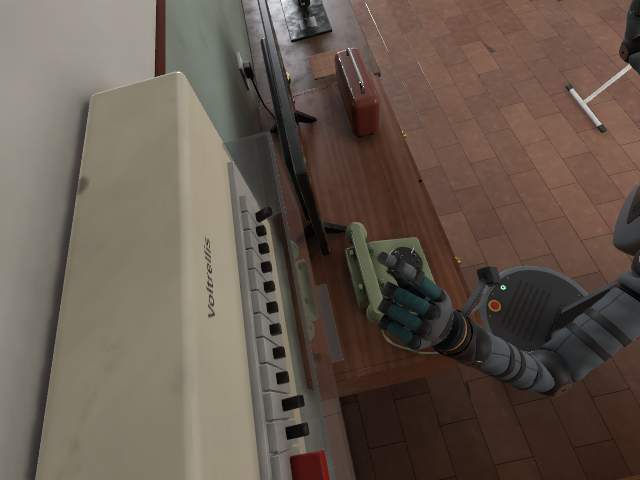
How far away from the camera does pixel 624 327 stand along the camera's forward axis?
1.899 feet

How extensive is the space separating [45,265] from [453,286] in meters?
0.869

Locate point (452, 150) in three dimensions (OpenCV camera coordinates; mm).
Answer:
(775, -523, 2041)

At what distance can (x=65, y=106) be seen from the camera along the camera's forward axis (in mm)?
236

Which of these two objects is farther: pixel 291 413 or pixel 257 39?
pixel 257 39

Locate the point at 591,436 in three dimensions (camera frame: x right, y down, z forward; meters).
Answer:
(1.061, 0.768, 1.363)

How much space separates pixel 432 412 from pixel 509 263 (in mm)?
795

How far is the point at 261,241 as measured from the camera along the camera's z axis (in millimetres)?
322

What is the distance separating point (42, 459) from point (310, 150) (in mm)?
1087

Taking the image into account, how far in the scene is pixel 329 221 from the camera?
3.387 feet

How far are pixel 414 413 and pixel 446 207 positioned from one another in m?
1.037

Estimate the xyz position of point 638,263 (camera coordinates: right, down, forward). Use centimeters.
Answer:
(54.3, 4.0, 59.5)

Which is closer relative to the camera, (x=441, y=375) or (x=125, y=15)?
(x=125, y=15)

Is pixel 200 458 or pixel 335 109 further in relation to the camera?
pixel 335 109

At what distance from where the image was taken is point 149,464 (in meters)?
0.144

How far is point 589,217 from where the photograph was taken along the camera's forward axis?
5.732 feet

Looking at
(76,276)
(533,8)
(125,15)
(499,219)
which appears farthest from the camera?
(533,8)

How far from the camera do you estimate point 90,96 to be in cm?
26.8

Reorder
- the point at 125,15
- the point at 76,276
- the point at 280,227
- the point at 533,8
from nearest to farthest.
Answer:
the point at 76,276
the point at 125,15
the point at 280,227
the point at 533,8

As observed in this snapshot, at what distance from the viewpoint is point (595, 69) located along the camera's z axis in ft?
7.054

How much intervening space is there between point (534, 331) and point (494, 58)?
1.858 m

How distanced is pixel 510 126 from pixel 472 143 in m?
0.253

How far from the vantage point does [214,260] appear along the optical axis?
222mm
